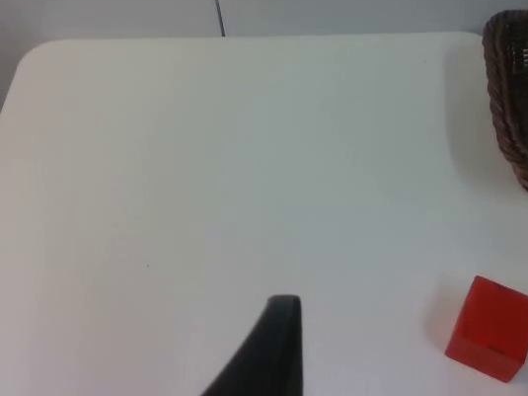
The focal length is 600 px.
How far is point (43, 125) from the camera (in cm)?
59.6
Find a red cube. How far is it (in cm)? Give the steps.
Pixel: (491, 334)
Opposite edges: (478, 370), (511, 290)
Apparent span = √((511 - 478)² + (370 - 290)²) = 87 px
Real span ≈ 6.5 cm
Distance = focal length × real span / apparent span = 600 × 6.5 / 87 = 44.8 cm
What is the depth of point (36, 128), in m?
0.595
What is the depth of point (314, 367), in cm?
45.5
